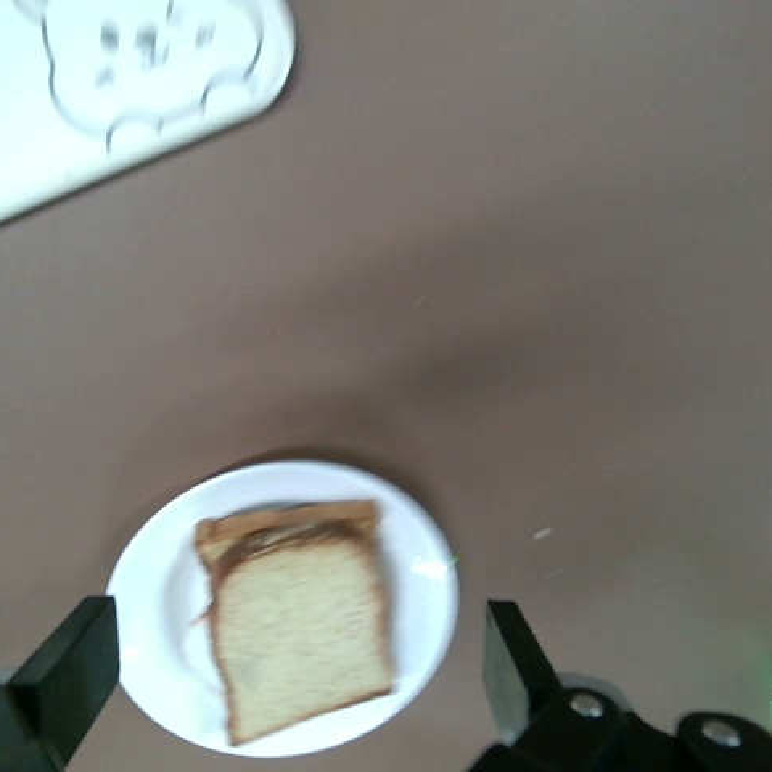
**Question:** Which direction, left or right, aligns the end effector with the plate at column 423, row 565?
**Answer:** Right, as far as I can tell.

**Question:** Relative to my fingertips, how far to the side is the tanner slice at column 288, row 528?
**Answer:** Something like 0.022 metres to the left.

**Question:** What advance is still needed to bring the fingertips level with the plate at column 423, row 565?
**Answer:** 0.238 metres ahead.

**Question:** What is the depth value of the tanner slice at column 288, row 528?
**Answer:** Depth: 0.368 metres.

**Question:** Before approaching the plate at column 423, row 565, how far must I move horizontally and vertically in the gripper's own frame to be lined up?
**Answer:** The gripper should go 0.063 metres to the right and 0.085 metres down.

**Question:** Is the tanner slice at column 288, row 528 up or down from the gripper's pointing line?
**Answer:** Move the gripper down.

